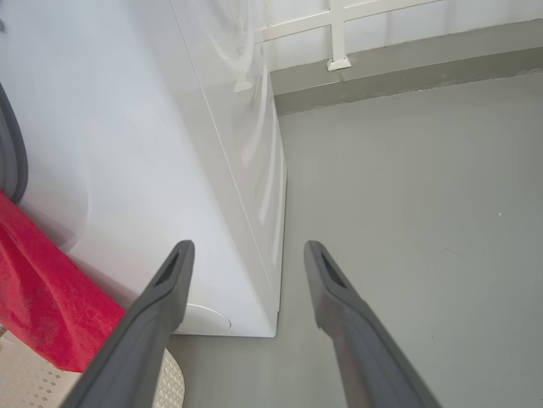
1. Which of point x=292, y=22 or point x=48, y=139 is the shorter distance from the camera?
Point x=48, y=139 is nearer the lens.
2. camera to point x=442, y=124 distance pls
I'd estimate 73.2 centimeters.
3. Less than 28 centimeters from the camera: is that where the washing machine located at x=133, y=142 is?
Yep.
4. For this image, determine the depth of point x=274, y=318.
Point x=274, y=318 sits about 38.0 centimeters away.
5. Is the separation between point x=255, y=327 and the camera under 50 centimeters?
Yep.
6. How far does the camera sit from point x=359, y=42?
The depth is 104.6 centimeters.
